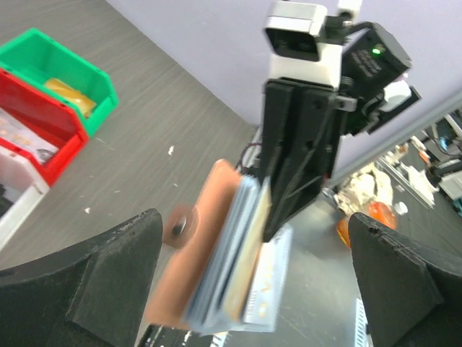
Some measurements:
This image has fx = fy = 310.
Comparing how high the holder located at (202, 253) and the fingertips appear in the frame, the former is lower.
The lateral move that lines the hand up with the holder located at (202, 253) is 3.3 cm to the left.
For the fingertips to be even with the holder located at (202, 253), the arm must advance 0.5 cm.
